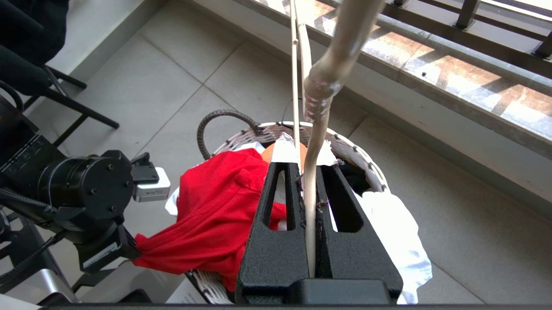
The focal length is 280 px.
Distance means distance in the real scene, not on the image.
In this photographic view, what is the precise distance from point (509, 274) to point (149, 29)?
157.5 centimetres

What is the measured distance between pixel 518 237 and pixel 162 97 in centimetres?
119.7

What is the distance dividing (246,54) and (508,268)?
99.3 centimetres

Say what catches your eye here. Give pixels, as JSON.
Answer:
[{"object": "thin off-white wire hanger", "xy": [312, 142]}]

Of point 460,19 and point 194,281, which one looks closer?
point 460,19

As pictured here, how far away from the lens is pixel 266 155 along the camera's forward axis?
1.614 ft

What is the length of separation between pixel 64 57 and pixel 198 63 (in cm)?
63.6

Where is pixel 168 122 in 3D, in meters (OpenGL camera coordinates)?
(-0.412, 0.125, -1.072)

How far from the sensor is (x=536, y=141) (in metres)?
0.437

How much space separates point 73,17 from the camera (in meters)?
1.181

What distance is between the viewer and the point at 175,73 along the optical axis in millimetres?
1159

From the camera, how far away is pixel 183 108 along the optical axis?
1.073 metres

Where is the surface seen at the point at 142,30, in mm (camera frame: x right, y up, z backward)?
(-646, 604, -1345)

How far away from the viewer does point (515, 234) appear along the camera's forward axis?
1.985 feet

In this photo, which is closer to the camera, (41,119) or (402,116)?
(402,116)

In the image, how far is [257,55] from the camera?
104.1 cm

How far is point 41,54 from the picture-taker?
545 mm
